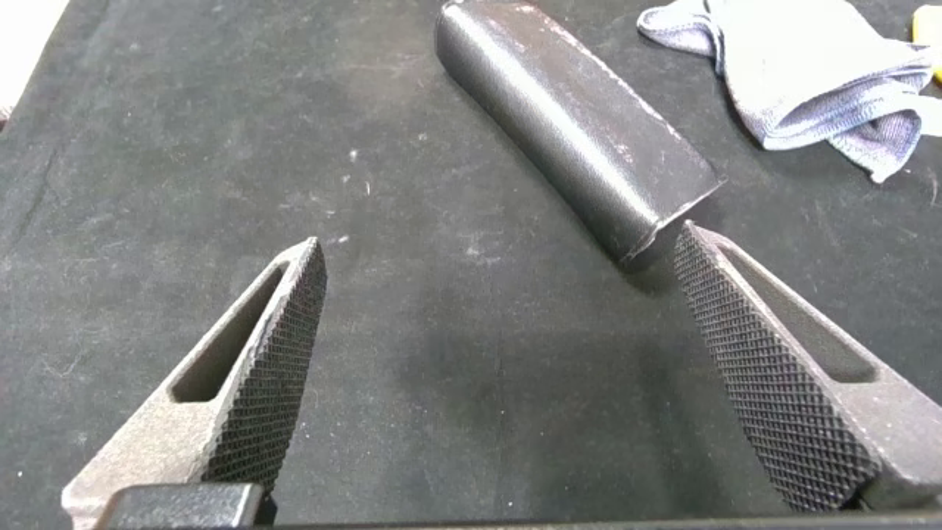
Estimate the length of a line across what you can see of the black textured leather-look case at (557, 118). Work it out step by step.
Physical size: about 6.7 cm
Endpoints: (524, 152), (608, 68)
Size in pixels = sqrt((608 - 524)^2 + (152 - 68)^2) = 119 px
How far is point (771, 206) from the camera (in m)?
0.249
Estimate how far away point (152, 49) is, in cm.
31.5
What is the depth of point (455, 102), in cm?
28.8
